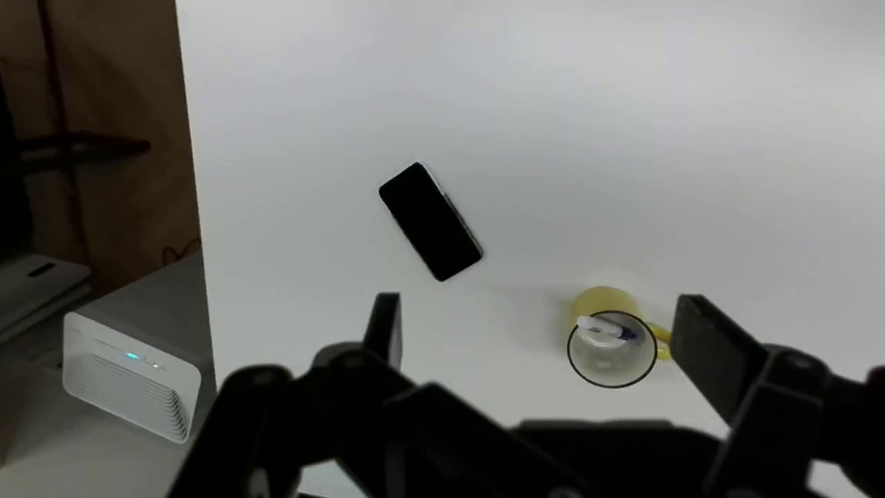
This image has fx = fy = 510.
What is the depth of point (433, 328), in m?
0.702
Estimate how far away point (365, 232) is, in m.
0.677
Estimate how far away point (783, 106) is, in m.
0.536
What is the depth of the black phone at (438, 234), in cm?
64.7
